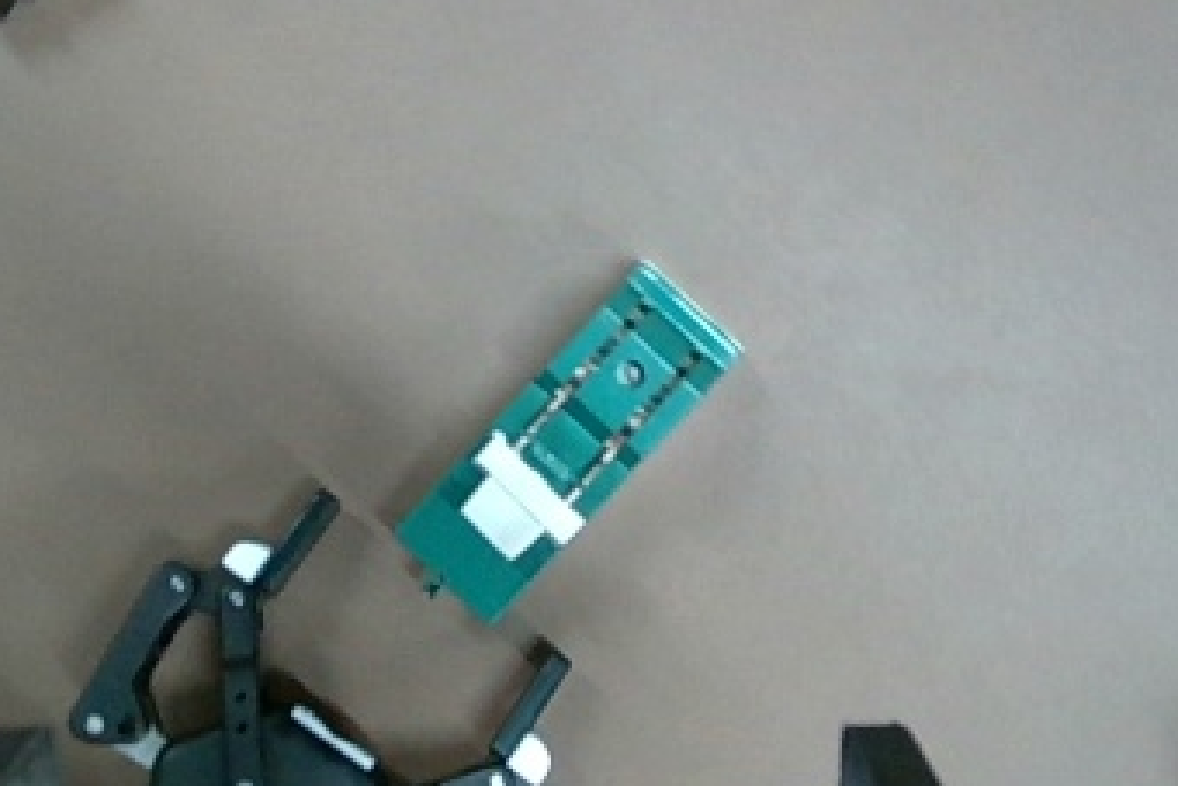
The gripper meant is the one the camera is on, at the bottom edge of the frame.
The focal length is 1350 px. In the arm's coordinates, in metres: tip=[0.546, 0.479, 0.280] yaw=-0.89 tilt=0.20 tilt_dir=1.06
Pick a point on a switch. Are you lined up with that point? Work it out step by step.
Switch: pixel (569, 434)
Going straight down, the gripper lands at: (560, 529)
Offset right in the image ~ 0.002 m
Offset up in the image ~ 0.028 m
Image right, in the arm's axes = (cos(yaw), sin(yaw)) = (cos(-0.89), sin(-0.89)) = (0.629, -0.777)
Image up, in the arm's axes = (-sin(yaw), cos(yaw)) = (0.777, 0.629)
Move = offset right * image right + offset up * image up = 0.002 * (0.629, -0.777) + 0.028 * (0.777, 0.629) = (0.023, 0.016) m
Target = tip + move = (0.546, 0.479) + (0.023, 0.016) = (0.569, 0.495) m
Length of the move = sqrt(0.023**2 + 0.016**2) = 0.028 m
Lined up (within 0.02 m)? 0.028 >= 0.02, so no
